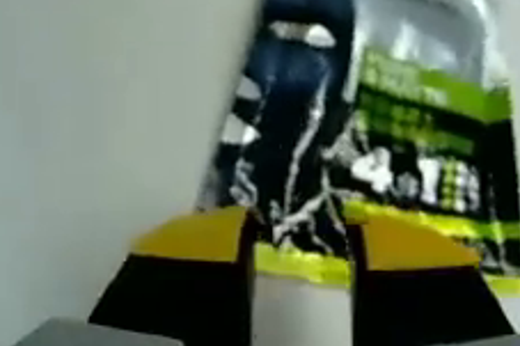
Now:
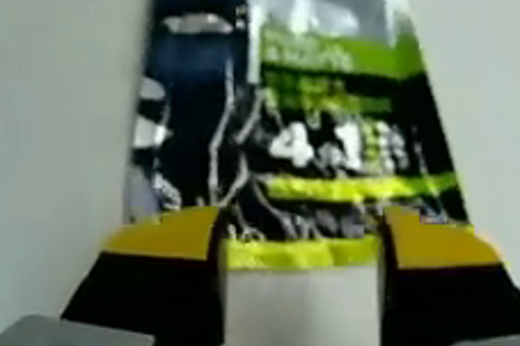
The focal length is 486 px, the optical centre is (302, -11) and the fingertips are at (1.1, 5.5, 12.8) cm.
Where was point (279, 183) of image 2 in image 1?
[354, 204]
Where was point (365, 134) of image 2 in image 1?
[444, 170]
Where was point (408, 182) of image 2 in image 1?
[476, 224]
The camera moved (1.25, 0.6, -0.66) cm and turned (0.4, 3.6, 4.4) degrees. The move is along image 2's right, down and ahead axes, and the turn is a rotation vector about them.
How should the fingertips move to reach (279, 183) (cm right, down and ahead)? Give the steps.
Same point in image 1: (354, 204)
Lens distortion: too large to triangulate
Depth by eye ≈ 15.4 cm
Right of the camera ≈ -0.8 cm
Down from the camera ≈ 6.5 cm
Offset = (right, down, depth) − fingertips = (-0.8, 6.5, 15.4) − (1.1, 5.5, 12.8) = (-1.9, 1.0, 2.6) cm
If I closed now, would that point be between the fingertips? no
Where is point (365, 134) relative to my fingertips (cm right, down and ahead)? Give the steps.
Same point in image 1: (444, 170)
Lens distortion: too large to triangulate
Depth by eye ≈ 17.7 cm
Right of the camera ≈ 2.4 cm
Down from the camera ≈ 5.5 cm
Offset = (right, down, depth) − fingertips = (2.4, 5.5, 17.7) − (1.1, 5.5, 12.8) = (1.3, 0.0, 4.9) cm
If I closed now, would that point be between the fingertips? no
